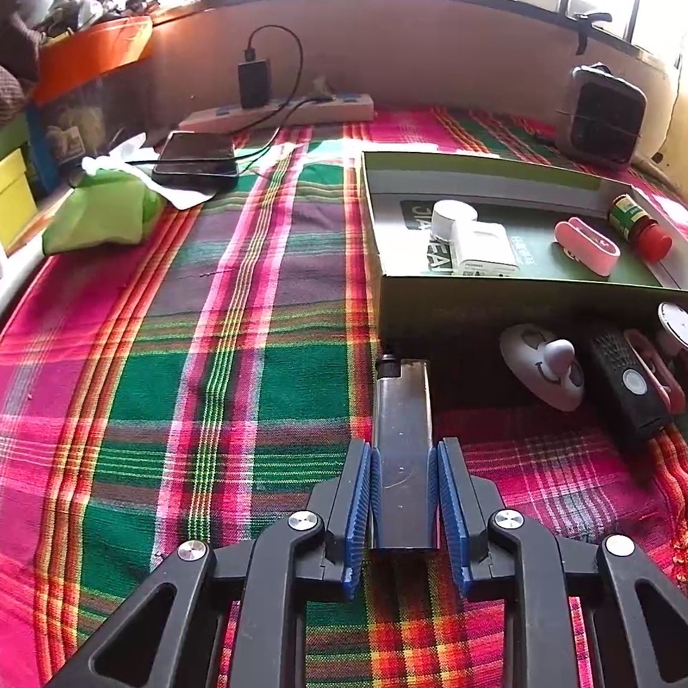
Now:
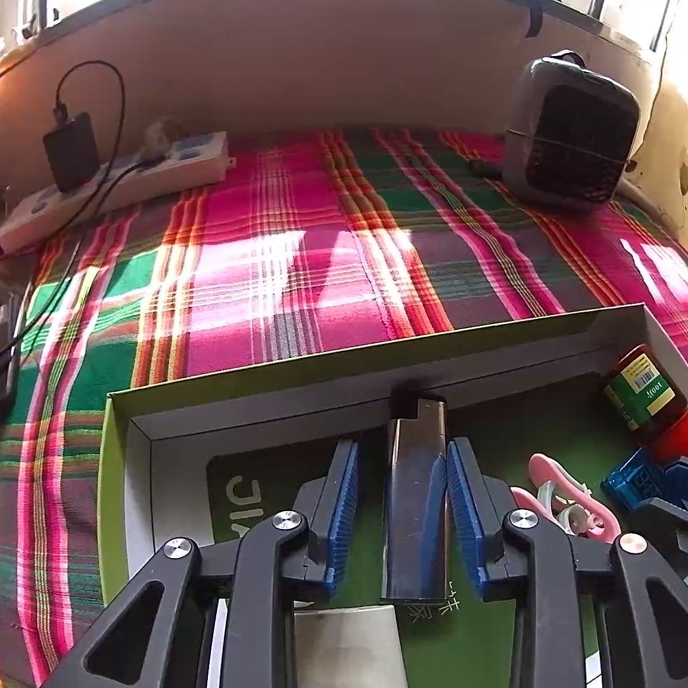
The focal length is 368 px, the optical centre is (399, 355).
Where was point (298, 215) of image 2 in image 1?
[432, 141]
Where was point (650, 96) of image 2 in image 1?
[670, 101]
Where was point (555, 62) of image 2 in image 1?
[589, 69]
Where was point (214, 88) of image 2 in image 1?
[356, 65]
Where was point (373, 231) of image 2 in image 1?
[477, 152]
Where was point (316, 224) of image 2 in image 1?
[442, 144]
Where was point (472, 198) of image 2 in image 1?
[536, 151]
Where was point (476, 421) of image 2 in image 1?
[539, 214]
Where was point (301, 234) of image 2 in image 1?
[435, 146]
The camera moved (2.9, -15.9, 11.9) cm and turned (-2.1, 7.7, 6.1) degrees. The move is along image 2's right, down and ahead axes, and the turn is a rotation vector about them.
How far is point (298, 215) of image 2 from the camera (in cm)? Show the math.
Match in image 1: (432, 141)
Lens distortion: too large to triangulate
Estimated depth ≈ 23.3 cm
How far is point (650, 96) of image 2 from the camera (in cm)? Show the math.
Match in image 1: (670, 101)
Lens distortion: too large to triangulate
Estimated depth ≈ 33.0 cm
